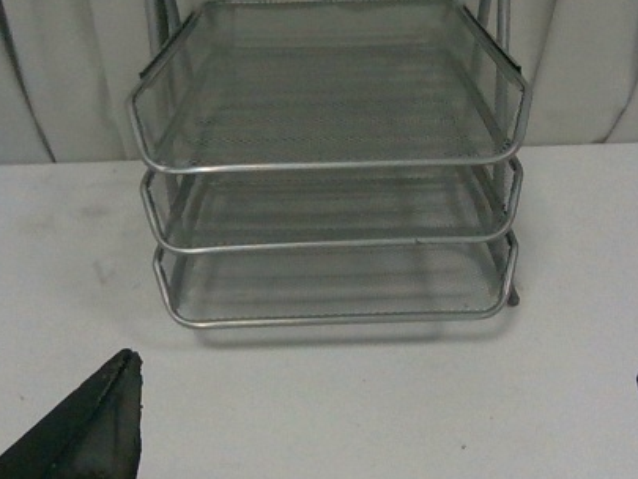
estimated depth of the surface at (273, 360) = 463 millimetres
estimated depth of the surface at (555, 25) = 641 millimetres
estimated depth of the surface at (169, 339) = 484 millimetres
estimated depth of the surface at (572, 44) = 653 millimetres
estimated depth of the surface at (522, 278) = 534 millimetres
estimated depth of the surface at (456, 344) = 471 millimetres
